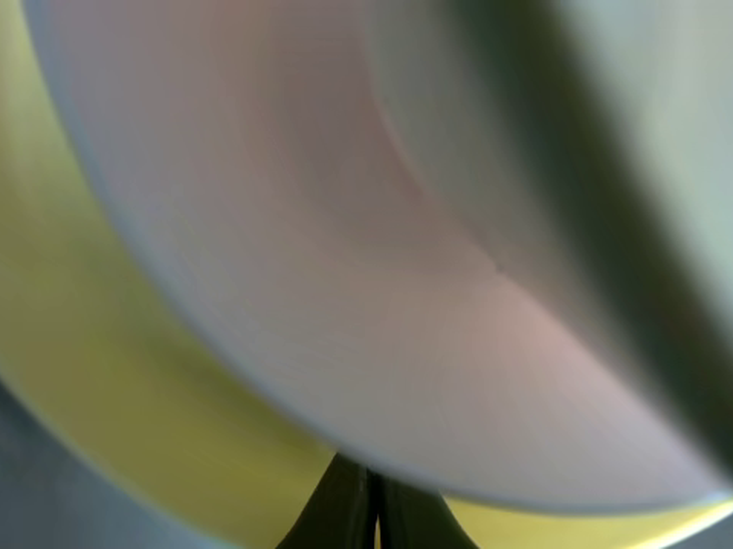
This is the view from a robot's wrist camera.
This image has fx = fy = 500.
(1) Need depth of point <78, 502> from the camera.
A. 62 millimetres
B. 268 millimetres
C. 164 millimetres
D. 101 millimetres
Solution: D.
(2) How much distance separates the camera from point <6, 523>?
A. 23 millimetres
B. 100 millimetres
C. 61 millimetres
D. 37 millimetres
Solution: B.
(3) distance camera point <281, 525>
A. 199 millimetres
B. 96 millimetres
C. 46 millimetres
D. 22 millimetres
Solution: B.
(4) need distance point <78, 502> to point <451, 487>
A. 55 millimetres
B. 77 millimetres
Solution: B.
